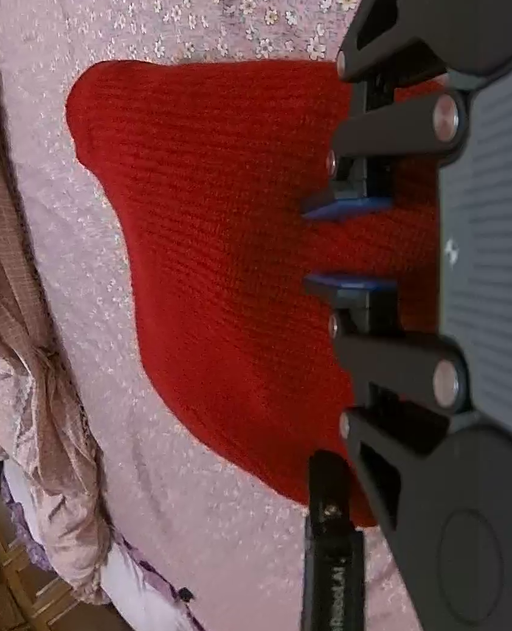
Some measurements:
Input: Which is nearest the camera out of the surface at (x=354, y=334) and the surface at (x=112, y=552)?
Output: The surface at (x=354, y=334)
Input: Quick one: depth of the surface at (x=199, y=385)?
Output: 22.1 cm
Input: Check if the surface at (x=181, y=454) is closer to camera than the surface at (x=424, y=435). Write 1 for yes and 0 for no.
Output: 0
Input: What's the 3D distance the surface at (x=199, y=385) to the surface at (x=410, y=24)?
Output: 19.0 cm
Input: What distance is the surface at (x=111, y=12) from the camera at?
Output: 28.9 cm
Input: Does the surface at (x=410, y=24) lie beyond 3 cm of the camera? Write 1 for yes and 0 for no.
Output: 1
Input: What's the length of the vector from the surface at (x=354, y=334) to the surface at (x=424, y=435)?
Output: 2.8 cm
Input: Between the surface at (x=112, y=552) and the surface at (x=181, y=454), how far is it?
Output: 71.3 cm
